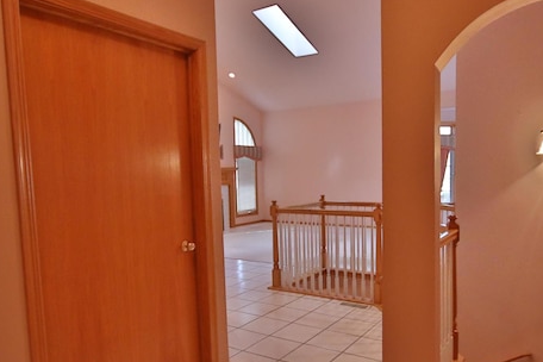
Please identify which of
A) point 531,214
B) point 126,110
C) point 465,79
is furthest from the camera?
point 465,79

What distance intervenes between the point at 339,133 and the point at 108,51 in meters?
8.65

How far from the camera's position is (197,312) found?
8.22 feet

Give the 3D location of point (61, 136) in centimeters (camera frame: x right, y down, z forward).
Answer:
(-93, -19, 195)

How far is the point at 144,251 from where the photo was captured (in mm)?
2269

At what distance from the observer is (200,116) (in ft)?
8.06

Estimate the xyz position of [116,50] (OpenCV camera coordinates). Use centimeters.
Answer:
(-76, -64, 218)

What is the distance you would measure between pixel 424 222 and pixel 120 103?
1599 mm

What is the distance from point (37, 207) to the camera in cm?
184

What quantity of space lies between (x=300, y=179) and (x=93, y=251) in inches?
366

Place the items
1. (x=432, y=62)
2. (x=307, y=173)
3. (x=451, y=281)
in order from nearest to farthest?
(x=432, y=62) < (x=451, y=281) < (x=307, y=173)

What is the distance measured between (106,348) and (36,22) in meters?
1.52

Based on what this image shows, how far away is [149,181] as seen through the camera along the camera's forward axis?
2.30m

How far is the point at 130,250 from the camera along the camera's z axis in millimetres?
2204

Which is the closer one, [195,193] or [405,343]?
[405,343]

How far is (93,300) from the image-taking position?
2.04 m

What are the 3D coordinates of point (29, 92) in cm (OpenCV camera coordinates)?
(-100, -36, 184)

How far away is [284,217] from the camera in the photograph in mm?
4843

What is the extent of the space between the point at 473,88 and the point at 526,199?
1.15 meters

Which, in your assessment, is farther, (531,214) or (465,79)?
(465,79)

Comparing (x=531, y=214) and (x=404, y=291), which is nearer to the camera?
(x=404, y=291)

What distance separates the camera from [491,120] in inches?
142

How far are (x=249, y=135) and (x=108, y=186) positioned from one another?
31.5 ft
